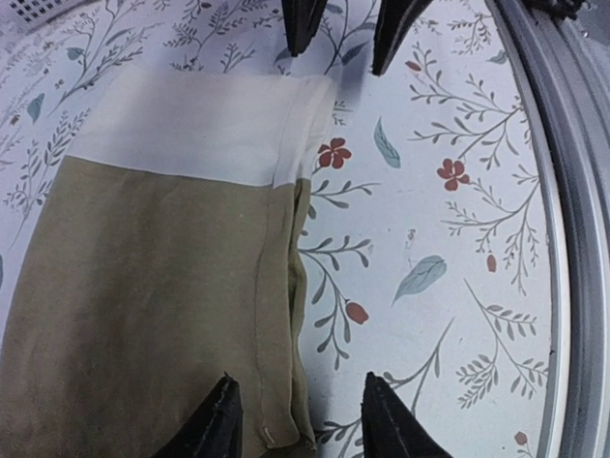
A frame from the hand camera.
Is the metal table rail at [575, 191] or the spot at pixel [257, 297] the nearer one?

the spot at pixel [257, 297]

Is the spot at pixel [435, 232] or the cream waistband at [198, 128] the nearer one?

the spot at pixel [435, 232]

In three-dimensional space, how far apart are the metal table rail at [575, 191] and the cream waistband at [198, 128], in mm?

roughly 231 millimetres

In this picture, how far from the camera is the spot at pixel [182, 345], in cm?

roughly 12.7 centimetres

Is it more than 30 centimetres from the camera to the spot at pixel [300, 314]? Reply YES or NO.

NO

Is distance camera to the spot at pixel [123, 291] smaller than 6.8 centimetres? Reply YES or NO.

NO

